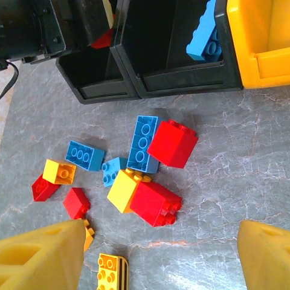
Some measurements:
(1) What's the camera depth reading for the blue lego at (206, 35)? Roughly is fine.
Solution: Approximately 227mm.
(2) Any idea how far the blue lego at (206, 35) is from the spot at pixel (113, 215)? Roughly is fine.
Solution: Around 242mm, point to point.
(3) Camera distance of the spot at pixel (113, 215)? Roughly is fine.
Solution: 315mm, roughly.
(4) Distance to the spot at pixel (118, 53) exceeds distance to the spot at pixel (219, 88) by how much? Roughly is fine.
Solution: Approximately 34mm.
